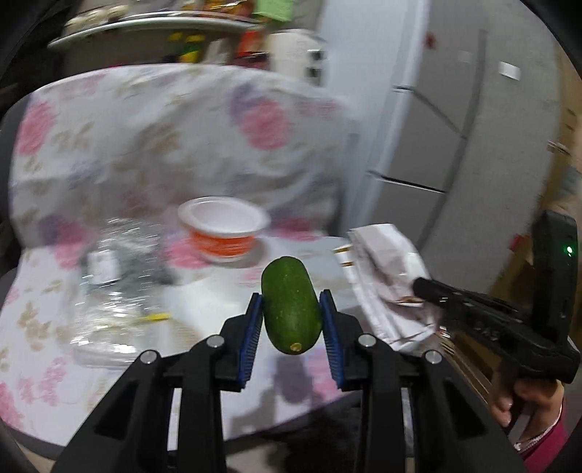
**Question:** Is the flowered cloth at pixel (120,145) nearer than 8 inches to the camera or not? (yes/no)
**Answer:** no

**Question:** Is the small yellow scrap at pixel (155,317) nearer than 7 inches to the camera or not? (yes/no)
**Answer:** no

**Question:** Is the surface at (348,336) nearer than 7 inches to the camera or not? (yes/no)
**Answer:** yes

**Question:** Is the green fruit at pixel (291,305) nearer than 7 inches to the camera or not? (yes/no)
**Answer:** yes

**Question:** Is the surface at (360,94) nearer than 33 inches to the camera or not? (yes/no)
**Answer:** yes

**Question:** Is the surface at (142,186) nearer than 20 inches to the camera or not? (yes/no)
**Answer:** yes

